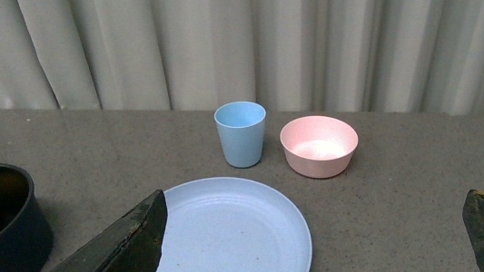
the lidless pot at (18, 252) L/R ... Left
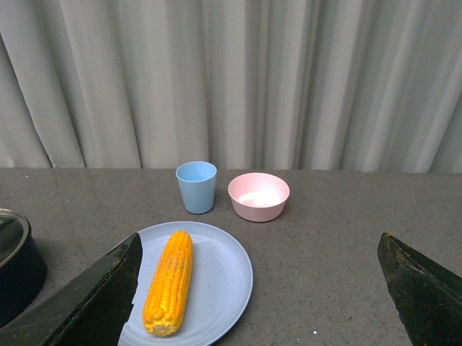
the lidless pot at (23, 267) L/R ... Left
